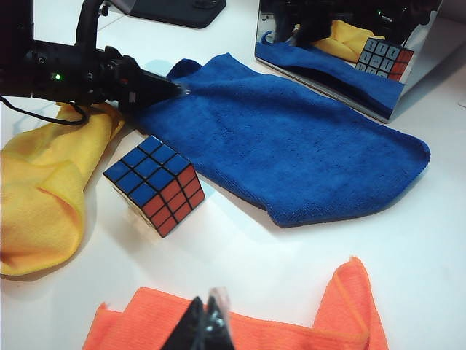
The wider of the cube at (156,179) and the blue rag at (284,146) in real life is the blue rag.
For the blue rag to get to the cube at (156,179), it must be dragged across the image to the left.
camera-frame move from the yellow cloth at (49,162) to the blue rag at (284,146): 250 millimeters right, 17 millimeters up and 8 millimeters back
